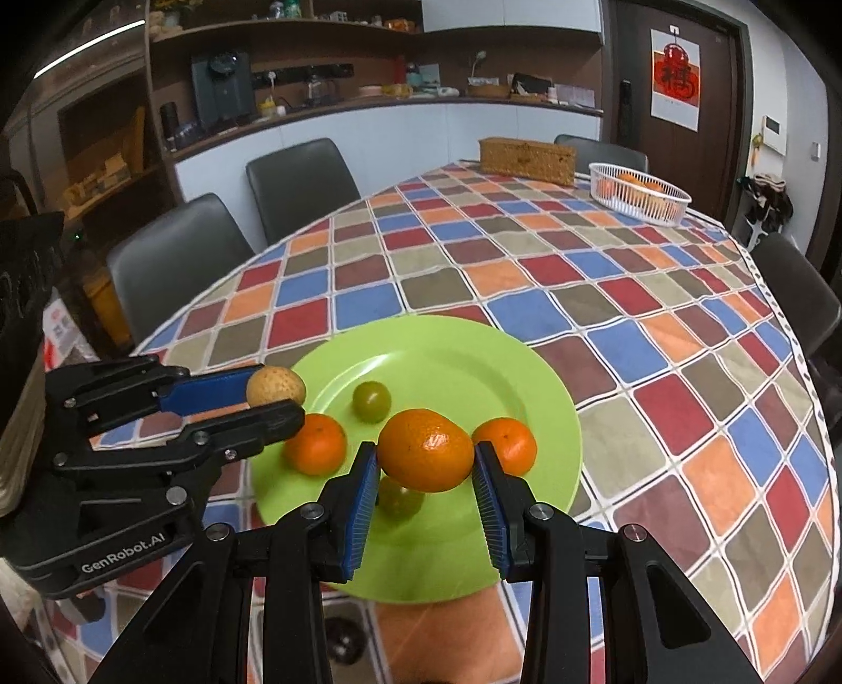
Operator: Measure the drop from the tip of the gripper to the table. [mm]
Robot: 73 millimetres
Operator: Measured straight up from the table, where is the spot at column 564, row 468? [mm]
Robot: 19 millimetres
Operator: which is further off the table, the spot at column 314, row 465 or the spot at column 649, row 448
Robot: the spot at column 314, row 465
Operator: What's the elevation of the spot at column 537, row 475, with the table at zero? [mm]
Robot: 15 millimetres
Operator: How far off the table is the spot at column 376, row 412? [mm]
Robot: 17 millimetres
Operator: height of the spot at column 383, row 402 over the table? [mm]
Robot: 22 millimetres
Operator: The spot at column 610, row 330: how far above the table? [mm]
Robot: 0 millimetres
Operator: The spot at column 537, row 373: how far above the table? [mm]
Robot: 19 millimetres
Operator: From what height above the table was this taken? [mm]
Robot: 191 millimetres
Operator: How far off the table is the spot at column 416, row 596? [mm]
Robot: 20 millimetres
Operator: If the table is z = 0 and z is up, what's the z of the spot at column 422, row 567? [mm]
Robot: 15 millimetres
